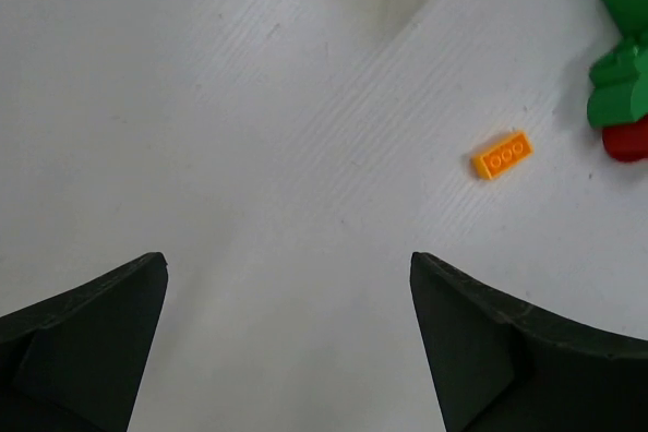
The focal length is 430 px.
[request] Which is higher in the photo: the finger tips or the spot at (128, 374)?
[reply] In the photo, the finger tips appear higher than the spot at (128, 374).
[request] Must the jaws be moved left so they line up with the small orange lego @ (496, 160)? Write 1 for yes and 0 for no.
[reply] 0
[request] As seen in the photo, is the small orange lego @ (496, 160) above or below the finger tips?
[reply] In the photo, the small orange lego @ (496, 160) is above the finger tips.
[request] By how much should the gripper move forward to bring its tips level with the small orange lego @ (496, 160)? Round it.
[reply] Around 10 cm to go.
